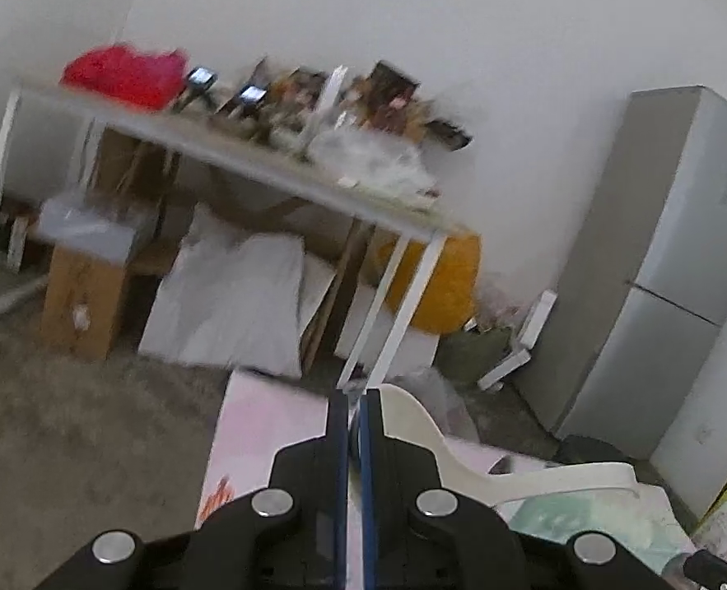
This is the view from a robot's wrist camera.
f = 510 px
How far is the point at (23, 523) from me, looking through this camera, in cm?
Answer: 69.0 centimeters.
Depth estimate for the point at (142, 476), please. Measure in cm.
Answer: 97.3 centimeters.
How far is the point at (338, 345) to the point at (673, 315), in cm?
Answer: 140.2 centimeters.
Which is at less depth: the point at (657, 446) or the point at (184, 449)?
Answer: The point at (184, 449).
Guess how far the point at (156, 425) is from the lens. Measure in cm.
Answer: 116.1 centimeters.
